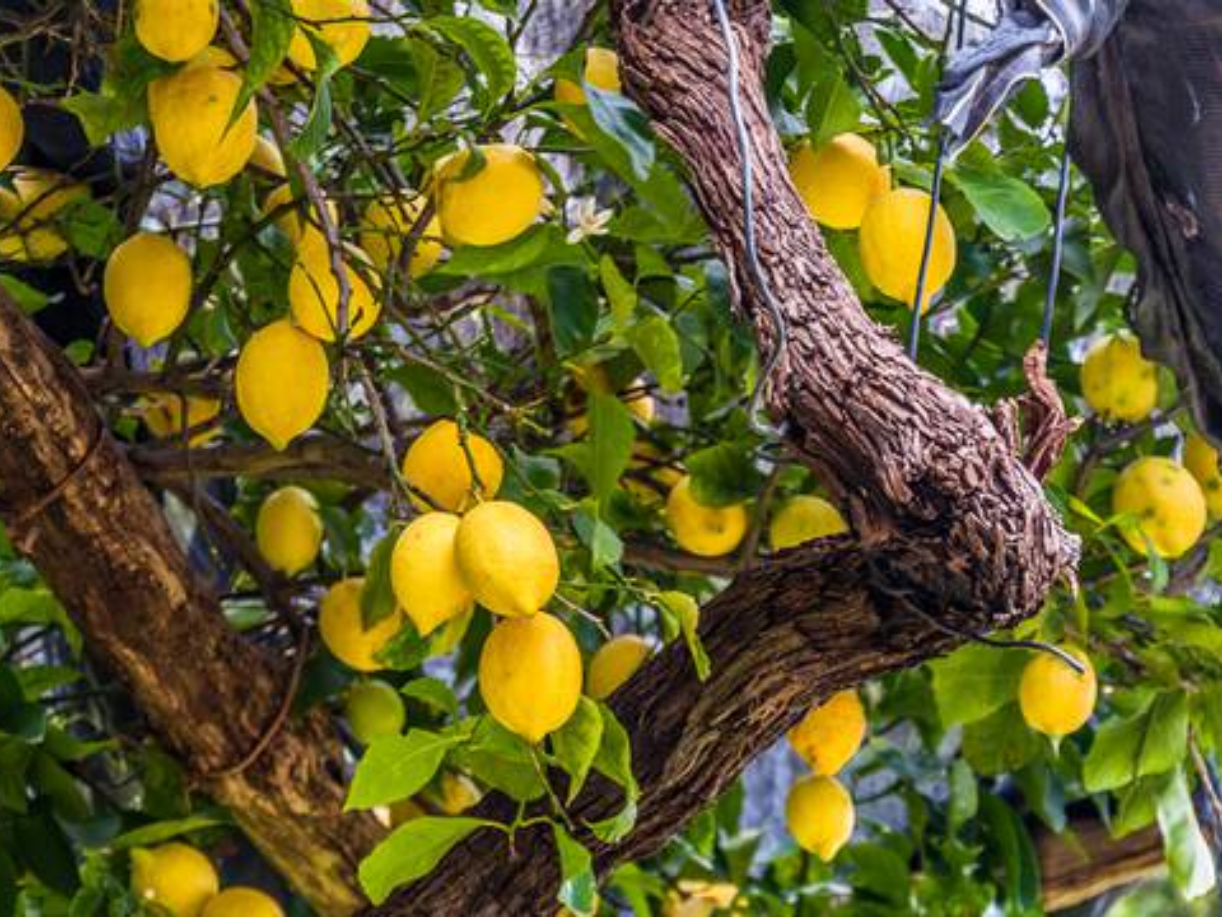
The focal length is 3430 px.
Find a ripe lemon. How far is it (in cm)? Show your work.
Position in the image: (202, 120)
Edges: (194, 57), (212, 184)
Span in the image = sqrt((212 - 194)^2 + (184 - 57)^2) = 128 px
True span: about 8.7 cm
Distance from the camera = focal length * true span / span in the image = 3430 * 8.7 / 128 = 233.1 cm
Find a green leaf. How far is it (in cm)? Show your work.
Position in the image: (413, 852)
Edges: (360, 882), (479, 818)
Span in the image = sqrt((479 - 360)^2 + (882 - 818)^2) = 135 px
True span: about 9.9 cm
Distance from the camera = focal length * true span / span in the image = 3430 * 9.9 / 135 = 251.5 cm
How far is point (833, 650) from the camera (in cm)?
233.8
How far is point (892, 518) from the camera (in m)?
2.09
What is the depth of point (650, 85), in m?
2.12
